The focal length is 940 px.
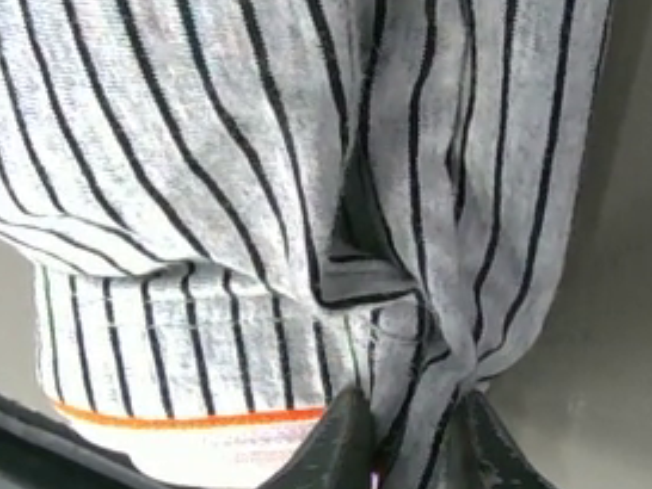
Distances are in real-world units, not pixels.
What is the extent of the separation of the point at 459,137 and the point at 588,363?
1.72 inches

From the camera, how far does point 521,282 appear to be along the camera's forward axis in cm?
12.4

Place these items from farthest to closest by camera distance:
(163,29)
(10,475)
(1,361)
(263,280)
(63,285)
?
(10,475) → (1,361) → (63,285) → (263,280) → (163,29)

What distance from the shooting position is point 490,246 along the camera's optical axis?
0.396 ft

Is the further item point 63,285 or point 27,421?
point 27,421

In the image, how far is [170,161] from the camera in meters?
0.11

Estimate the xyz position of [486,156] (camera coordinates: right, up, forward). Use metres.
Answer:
(0.020, 0.011, 0.114)

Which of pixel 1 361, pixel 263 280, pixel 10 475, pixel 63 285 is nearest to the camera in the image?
pixel 263 280

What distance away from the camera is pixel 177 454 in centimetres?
15.5

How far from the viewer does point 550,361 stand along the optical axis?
0.14 meters

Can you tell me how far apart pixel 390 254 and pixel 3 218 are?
4.9cm

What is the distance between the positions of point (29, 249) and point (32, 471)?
0.18m

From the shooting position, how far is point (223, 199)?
0.11 meters

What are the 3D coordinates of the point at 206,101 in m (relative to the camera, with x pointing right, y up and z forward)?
(-0.012, 0.015, 0.103)

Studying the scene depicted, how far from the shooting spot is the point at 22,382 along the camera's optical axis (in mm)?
250

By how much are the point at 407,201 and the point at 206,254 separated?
0.03 metres

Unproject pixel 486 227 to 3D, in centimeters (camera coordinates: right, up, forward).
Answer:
(2.1, 0.2, 11.9)

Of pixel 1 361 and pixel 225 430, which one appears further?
pixel 1 361

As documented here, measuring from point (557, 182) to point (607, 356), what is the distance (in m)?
0.03

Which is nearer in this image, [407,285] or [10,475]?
[407,285]

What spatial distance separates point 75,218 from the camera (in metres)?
0.12

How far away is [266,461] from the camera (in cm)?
15.1

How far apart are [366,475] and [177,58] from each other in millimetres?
53
